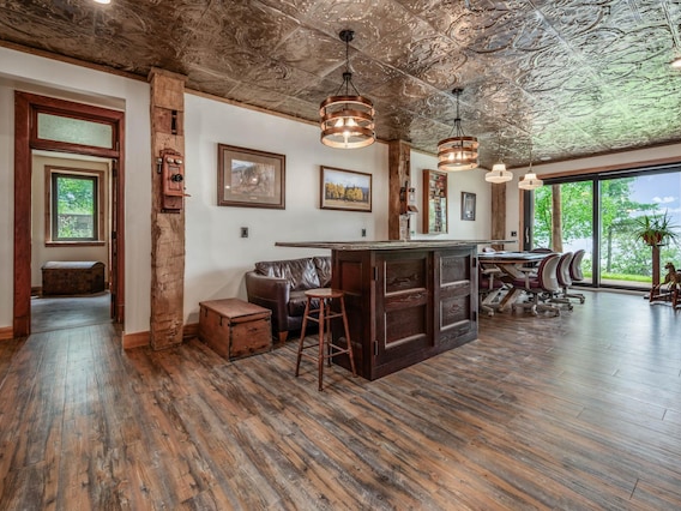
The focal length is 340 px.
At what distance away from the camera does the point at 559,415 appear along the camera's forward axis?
2.10m

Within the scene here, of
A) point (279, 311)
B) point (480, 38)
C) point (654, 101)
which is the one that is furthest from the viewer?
point (654, 101)

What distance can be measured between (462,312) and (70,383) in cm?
346

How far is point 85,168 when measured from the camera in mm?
6923

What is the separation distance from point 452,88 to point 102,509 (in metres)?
4.51

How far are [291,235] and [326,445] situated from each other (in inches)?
130

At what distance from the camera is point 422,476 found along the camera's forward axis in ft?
5.17

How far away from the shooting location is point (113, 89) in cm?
342

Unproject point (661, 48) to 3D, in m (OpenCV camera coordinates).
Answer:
(2.93, -1.89, 3.06)

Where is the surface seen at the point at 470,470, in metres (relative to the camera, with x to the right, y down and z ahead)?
(0.62, 1.03, 1.61)

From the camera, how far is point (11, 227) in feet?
12.2

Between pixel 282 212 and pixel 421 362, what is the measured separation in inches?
107

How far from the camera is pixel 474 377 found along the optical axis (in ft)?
8.84

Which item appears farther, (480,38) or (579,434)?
(480,38)

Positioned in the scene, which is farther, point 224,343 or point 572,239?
point 572,239

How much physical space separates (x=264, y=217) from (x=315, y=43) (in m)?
2.16

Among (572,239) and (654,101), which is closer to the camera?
(654,101)

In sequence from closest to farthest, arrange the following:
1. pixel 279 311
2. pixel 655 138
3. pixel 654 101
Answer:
pixel 279 311 → pixel 654 101 → pixel 655 138

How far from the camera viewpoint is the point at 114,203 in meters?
4.77

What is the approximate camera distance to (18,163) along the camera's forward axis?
3675 millimetres

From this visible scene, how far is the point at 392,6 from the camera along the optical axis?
8.24 feet

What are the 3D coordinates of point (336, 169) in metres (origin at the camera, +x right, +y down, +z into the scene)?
(-0.06, -1.32, 5.20)

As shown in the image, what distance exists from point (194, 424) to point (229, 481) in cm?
61
